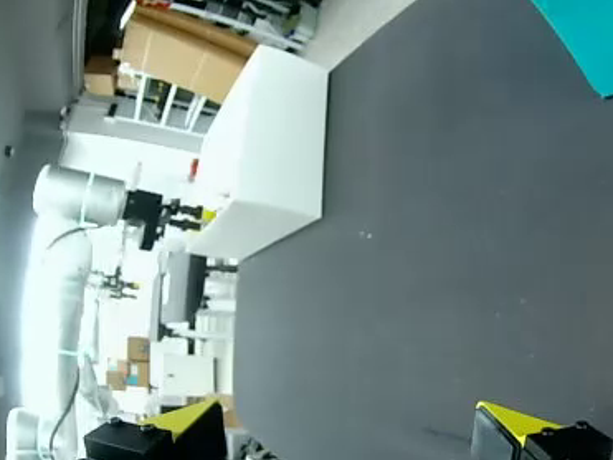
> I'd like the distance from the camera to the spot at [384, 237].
I'd say 39.4 cm.
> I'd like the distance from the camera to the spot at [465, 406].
I'd say 24.8 cm.
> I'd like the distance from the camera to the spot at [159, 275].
I'd say 265.9 cm.
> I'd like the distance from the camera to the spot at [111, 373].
I'd say 328.6 cm.
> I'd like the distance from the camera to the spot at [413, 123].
I'd say 38.6 cm.
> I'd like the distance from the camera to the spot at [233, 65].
I'd say 308.0 cm.
